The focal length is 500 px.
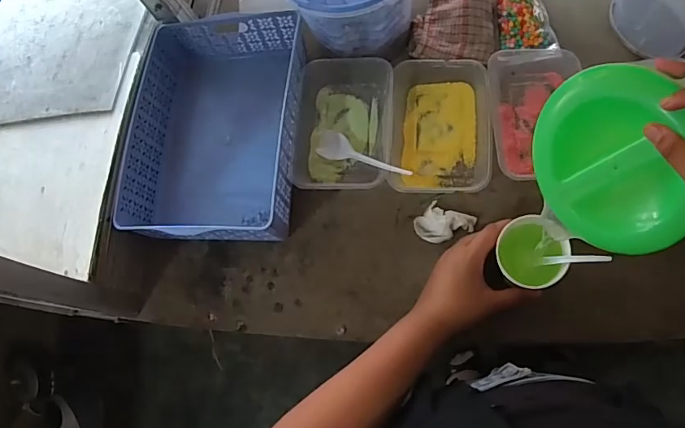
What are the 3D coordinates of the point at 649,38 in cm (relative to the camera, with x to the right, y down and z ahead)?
(42.1, -25.3, 57.5)

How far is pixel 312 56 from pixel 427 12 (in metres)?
0.172

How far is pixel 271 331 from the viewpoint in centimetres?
59.0

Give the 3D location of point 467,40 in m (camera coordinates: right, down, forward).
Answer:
(0.159, -0.231, 0.620)

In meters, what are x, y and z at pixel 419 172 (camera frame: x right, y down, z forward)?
(0.094, -0.051, 0.607)

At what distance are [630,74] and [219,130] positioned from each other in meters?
0.528

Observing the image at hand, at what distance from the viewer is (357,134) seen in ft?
2.079

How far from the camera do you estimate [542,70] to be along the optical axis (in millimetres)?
600

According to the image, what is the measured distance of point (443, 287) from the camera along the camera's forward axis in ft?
1.641

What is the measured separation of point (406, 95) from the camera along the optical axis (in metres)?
0.635

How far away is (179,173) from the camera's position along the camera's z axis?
25.94 inches

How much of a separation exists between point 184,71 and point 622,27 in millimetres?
632

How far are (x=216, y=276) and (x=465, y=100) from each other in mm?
388

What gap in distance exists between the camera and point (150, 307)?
0.623 metres

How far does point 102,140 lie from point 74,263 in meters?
0.155

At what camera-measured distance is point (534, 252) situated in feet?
1.565

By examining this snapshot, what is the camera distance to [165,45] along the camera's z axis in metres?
0.650

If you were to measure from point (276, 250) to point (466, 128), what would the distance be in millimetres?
281
